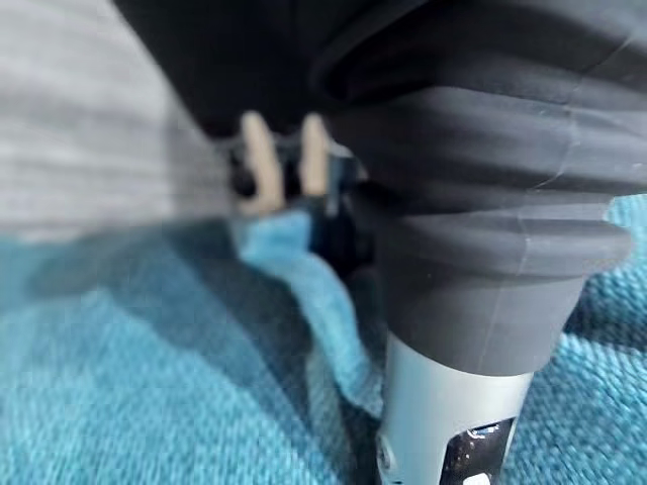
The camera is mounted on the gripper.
Input: Is distance camera to the surface at column 488, row 213 smaller than 10 centimeters?
Output: yes
Input: the camera and the surface at column 622, row 249 more than 20 centimeters apart?
Output: no
Input: how far is the surface at column 468, row 217 from the surface at column 358, row 120 in real life
Output: Estimated: 3.4 centimeters.
Input: How much distance lies between the surface at column 532, row 327 and the surface at column 519, row 183, point to point?
Output: About 3.8 centimeters apart.
